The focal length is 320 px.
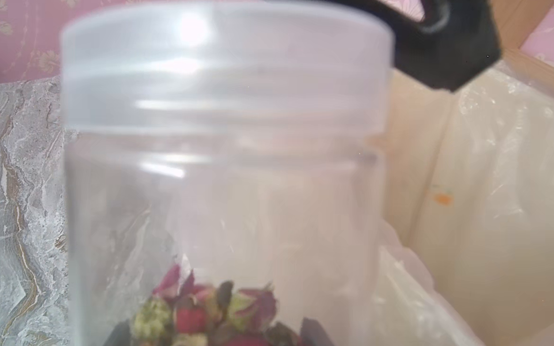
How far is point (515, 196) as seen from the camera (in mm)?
266

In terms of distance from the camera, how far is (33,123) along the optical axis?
1.436 feet

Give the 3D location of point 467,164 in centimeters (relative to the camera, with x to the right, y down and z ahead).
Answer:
(14.3, -0.7, 28.5)

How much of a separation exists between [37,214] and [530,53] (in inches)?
26.51

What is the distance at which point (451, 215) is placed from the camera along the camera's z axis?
0.301 m

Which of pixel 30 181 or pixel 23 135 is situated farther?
pixel 23 135

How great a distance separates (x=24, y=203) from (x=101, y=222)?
410 millimetres

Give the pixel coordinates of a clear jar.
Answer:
(221, 176)

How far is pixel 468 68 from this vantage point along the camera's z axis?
0.271ft

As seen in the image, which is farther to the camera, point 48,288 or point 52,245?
point 52,245

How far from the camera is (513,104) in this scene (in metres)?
0.258

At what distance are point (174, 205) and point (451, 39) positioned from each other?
7.1 cm

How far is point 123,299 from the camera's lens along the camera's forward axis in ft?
0.188

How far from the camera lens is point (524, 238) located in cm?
26.5

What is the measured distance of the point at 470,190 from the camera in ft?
0.938

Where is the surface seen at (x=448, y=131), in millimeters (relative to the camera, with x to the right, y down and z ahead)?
(132, -32, 288)

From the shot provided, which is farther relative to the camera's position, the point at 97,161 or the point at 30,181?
the point at 30,181

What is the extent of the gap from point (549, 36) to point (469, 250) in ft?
1.135
